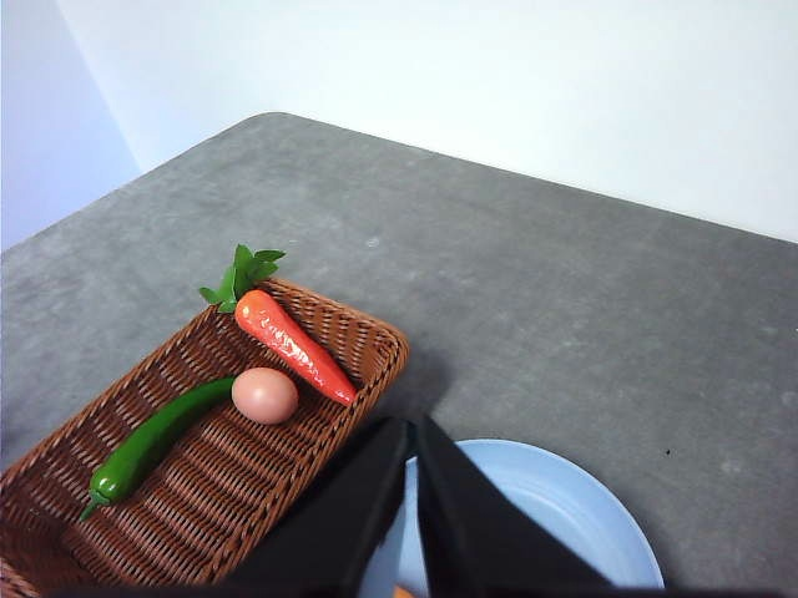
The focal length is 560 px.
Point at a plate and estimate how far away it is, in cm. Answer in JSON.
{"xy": [575, 507], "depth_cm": 37.3}
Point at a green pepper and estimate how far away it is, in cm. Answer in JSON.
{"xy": [126, 467], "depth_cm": 40.8}
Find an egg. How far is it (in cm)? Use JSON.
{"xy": [264, 393], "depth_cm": 44.0}
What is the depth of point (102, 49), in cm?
122.9
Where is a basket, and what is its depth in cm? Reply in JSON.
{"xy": [228, 480], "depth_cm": 43.0}
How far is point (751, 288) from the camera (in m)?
0.53
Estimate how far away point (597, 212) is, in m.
0.64
